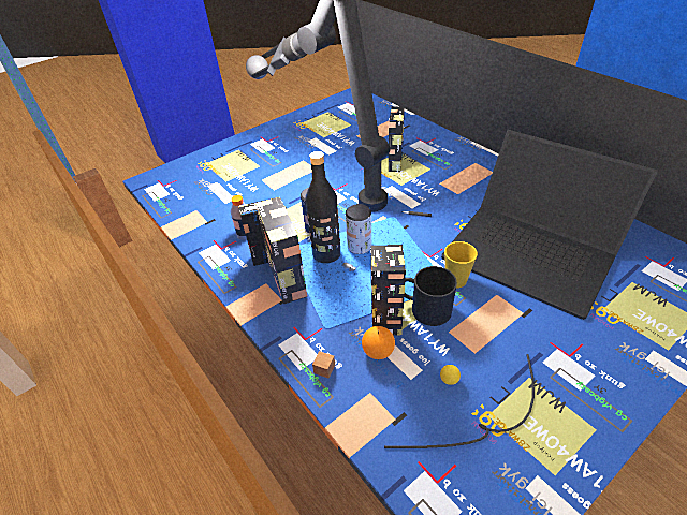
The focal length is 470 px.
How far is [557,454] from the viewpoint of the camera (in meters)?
0.843

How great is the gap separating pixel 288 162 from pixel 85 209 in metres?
0.696

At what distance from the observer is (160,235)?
240.2cm

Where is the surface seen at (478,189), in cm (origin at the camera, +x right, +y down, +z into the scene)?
(40.5, -20.5, 141.3)

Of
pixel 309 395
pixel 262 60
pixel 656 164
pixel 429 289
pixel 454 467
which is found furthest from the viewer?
pixel 262 60

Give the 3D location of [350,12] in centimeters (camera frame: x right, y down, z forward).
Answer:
(1.5, -54.7, 104.5)

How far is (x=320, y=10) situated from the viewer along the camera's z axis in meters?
1.080

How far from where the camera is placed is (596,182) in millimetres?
1158

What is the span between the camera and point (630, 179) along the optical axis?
3.664ft

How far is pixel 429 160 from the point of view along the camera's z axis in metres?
1.538

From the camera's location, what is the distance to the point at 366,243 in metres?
1.207

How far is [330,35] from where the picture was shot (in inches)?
45.44

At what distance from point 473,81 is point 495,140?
19.9 cm

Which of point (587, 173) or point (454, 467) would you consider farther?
point (587, 173)

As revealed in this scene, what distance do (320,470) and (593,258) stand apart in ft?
3.406

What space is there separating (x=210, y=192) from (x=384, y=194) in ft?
1.804

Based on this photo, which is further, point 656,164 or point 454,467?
point 656,164

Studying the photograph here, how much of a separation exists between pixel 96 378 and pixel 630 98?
198.1cm

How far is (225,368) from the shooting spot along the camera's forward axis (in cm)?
181.0

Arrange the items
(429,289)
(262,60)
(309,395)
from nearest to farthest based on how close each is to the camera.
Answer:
(309,395) → (429,289) → (262,60)

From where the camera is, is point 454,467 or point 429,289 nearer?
point 454,467

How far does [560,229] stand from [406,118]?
0.758 meters

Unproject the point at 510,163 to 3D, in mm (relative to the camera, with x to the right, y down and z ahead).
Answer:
(447, -252, 1261)
